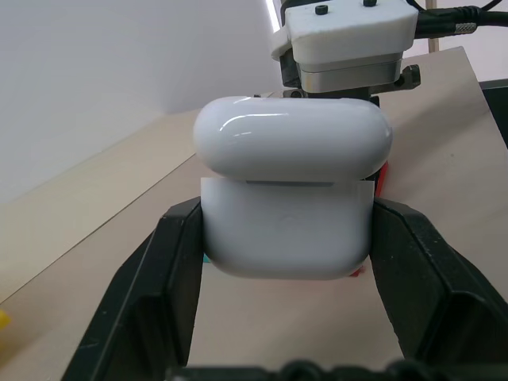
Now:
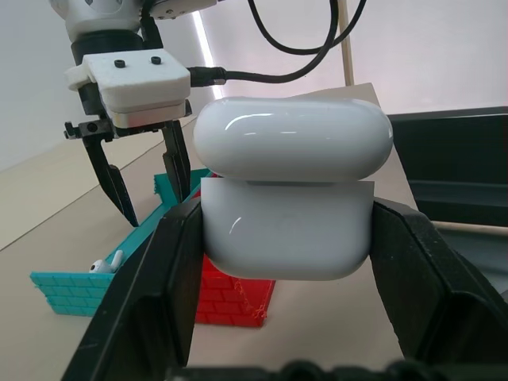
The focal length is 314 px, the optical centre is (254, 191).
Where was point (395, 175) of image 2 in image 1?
[484, 154]
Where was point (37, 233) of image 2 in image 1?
[148, 203]
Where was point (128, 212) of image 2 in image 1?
hidden
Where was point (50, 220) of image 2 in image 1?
[155, 192]
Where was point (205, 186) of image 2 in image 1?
on the gripper
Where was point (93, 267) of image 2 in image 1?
hidden
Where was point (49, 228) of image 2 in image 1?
[156, 199]
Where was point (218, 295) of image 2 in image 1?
hidden
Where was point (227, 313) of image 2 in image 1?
hidden
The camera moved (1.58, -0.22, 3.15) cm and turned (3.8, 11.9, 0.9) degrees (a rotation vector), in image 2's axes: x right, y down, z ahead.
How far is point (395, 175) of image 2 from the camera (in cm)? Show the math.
In image 1: (484, 154)
Lens distortion: small
With the camera's turn undone = (484, 154) rotated by (-3.8, -11.9, -0.9) degrees = (395, 175)
Disparity in x = 395 - 395 = 0 px, too small to triangulate
Depth by eye ≈ 25.8 cm
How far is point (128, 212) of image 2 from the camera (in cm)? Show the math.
In image 1: hidden, so can't triangulate
Depth by eye ≈ 24.7 cm
